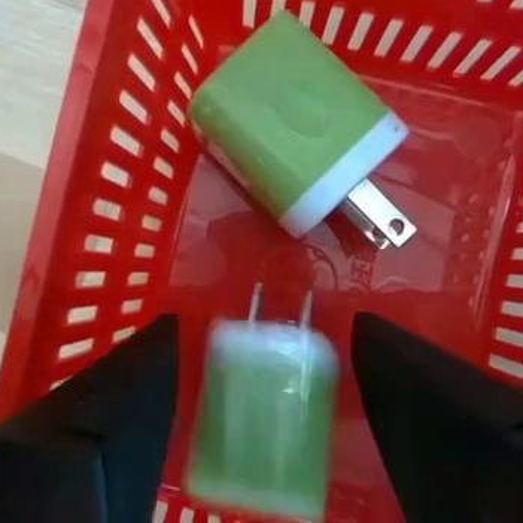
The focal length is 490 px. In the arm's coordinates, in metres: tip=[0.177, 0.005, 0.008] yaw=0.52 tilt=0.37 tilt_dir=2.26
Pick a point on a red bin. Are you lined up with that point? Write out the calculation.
Red bin: at (124, 210)
Spot straight below the gripper: (274, 335)
Offset right in the picture ~ -0.033 m
Offset up in the picture ~ 0.027 m
Picture right, in the arm's axes = (cos(yaw), sin(yaw)) = (cos(0.52), sin(0.52)) = (0.868, 0.497)
Picture up, in the arm's axes = (-sin(yaw), cos(yaw)) = (-0.497, 0.868)
Move = offset right * picture right + offset up * picture up = -0.033 * (0.868, 0.497) + 0.027 * (-0.497, 0.868) = (-0.042, 0.007) m
New position = tip + move = (0.177, 0.005) + (-0.042, 0.007) = (0.135, 0.012) m
Distance to move = sqrt((-0.042)**2 + 0.007**2) = 0.043 m
Lined up (within 0.02 m)? 0.043 >= 0.02, so no
